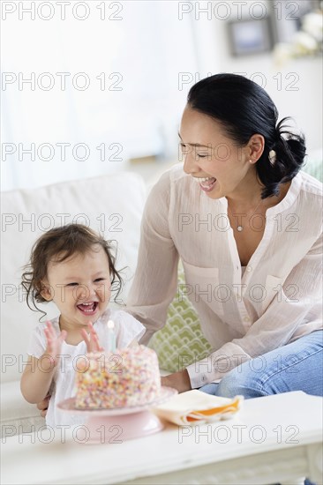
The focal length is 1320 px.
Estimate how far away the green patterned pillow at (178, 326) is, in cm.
349.2
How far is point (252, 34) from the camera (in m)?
6.322
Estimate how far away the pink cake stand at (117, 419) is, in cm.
234.9
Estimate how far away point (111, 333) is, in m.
2.409
